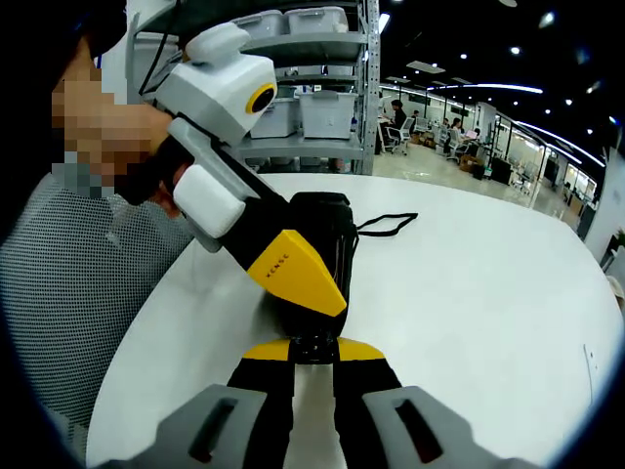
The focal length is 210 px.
Query: Estimate how far from the lens the point at (400,120) is. Reply in plain English.
Result: By my estimate, the point at (400,120) is 332.7 cm from the camera.
Query: Between the point at (340,149) and the point at (175,110), which is at greater depth? Reply in plain English.
Result: Between the point at (175,110) and the point at (340,149), the one that lies farther from the camera is the point at (340,149).
Query: Distance from camera: which is greater, the point at (443,140) or the point at (201,238)? Reply in plain English.
Result: Comparing the point at (201,238) and the point at (443,140), the more distant object is the point at (443,140).
